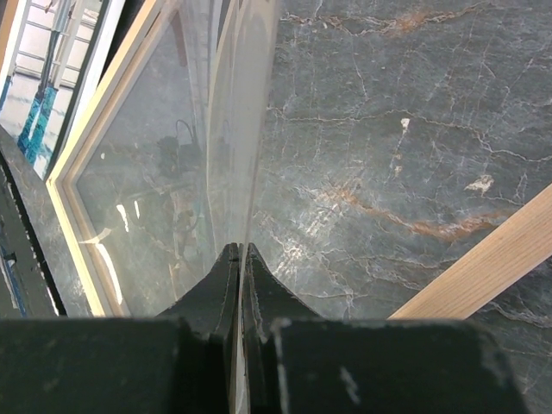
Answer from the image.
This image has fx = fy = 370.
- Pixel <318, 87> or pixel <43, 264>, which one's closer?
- It looks like pixel <318, 87> is nearer.
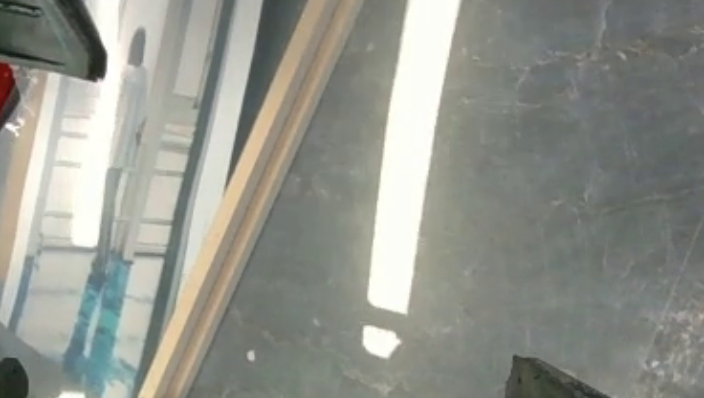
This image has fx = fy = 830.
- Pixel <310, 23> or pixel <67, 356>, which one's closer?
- It looks like pixel <310, 23> is nearer.
